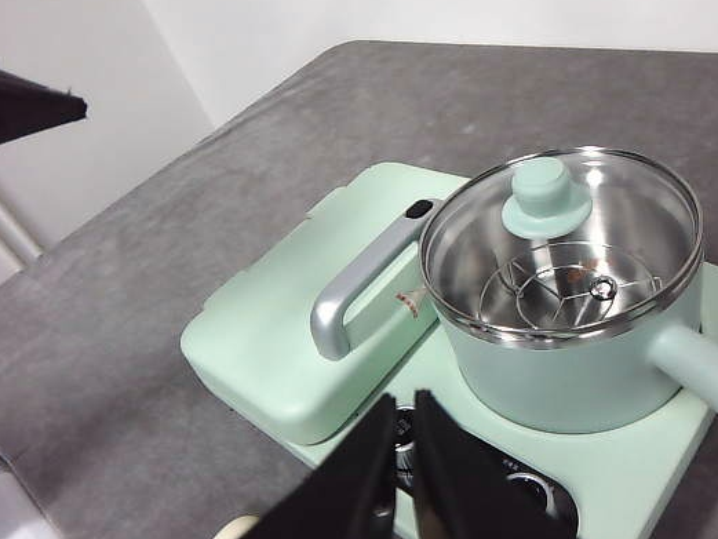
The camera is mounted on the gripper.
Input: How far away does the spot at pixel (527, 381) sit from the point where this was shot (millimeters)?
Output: 328
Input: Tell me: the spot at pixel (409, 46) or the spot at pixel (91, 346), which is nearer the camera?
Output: spot at pixel (91, 346)
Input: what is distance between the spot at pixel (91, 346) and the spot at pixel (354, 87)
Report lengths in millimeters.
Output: 527
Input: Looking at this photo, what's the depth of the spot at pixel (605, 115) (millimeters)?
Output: 671
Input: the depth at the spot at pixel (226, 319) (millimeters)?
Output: 486
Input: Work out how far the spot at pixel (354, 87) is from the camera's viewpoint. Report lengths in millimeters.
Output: 951
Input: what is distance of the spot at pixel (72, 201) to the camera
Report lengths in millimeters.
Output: 1529
